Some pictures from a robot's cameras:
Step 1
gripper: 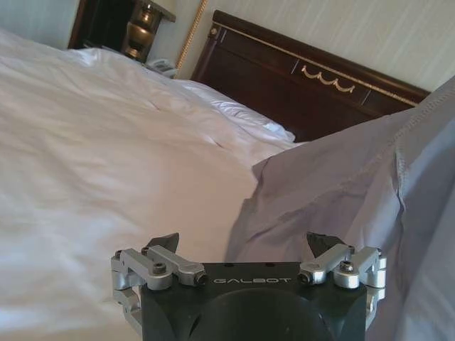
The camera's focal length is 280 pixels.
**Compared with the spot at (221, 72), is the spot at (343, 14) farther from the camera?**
no

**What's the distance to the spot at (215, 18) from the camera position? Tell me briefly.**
Depth: 205cm.

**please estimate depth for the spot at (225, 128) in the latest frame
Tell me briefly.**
Around 94cm.

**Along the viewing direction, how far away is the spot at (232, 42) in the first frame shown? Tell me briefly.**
Approximately 201cm.

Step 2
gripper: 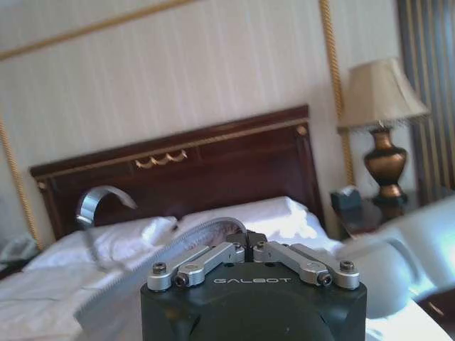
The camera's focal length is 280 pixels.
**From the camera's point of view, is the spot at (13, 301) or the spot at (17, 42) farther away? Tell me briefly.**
Probably the spot at (17, 42).

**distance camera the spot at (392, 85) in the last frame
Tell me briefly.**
Around 130cm.

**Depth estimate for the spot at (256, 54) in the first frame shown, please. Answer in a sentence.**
The camera is 193cm from the spot at (256, 54) in the first frame shown.

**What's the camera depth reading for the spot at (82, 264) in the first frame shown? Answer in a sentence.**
Its depth is about 25cm.

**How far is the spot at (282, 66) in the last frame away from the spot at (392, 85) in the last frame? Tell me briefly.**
Just about 63cm.

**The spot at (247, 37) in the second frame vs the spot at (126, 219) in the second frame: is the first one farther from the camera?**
no

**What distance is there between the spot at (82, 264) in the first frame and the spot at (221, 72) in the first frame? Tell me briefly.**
Roughly 200cm.

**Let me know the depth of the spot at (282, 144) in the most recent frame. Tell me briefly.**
Close to 171cm.

